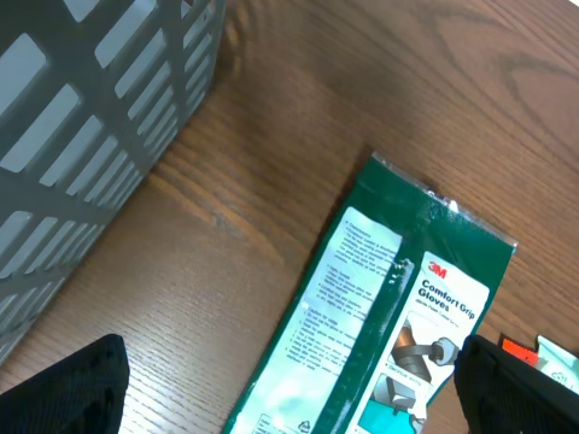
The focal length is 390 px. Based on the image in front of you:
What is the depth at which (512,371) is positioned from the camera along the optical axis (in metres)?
0.07

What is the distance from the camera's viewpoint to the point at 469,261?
297mm

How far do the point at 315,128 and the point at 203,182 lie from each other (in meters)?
0.10

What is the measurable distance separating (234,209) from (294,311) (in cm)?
8.7

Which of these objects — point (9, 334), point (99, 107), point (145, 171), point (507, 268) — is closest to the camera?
point (99, 107)

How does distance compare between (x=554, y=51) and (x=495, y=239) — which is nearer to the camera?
(x=495, y=239)

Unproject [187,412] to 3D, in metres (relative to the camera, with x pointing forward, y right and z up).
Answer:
(0.271, -0.071, -0.136)

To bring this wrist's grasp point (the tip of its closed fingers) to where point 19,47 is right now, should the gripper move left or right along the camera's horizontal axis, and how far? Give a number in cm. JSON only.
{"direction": "left", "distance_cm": 5.1}

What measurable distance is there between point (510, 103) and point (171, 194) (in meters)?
0.30

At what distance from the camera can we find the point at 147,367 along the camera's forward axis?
27.1 cm

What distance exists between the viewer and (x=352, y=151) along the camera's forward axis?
0.31m

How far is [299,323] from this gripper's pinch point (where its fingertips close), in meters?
0.19

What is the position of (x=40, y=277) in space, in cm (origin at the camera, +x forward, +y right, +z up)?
(18.0, -11.5, -2.8)

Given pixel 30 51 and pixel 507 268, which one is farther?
pixel 507 268

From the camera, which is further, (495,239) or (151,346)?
(495,239)

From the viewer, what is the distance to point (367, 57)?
327 millimetres

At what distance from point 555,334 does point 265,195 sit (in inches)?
10.54

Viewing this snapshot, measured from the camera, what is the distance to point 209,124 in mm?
298

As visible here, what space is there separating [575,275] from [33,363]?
42.7cm

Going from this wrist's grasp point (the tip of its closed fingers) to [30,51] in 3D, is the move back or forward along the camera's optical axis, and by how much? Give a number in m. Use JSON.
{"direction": "back", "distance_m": 0.018}

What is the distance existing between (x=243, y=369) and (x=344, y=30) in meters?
0.28

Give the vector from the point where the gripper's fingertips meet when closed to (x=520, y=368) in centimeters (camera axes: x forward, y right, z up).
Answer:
(-2.1, 4.5, 0.5)

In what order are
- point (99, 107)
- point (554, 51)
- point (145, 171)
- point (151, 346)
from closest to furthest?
point (99, 107)
point (145, 171)
point (151, 346)
point (554, 51)

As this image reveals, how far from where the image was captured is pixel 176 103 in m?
0.20

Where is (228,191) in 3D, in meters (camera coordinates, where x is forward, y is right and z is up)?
(0.294, -0.046, 0.019)

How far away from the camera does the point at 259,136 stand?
0.30 m

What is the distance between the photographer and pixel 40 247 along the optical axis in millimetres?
154
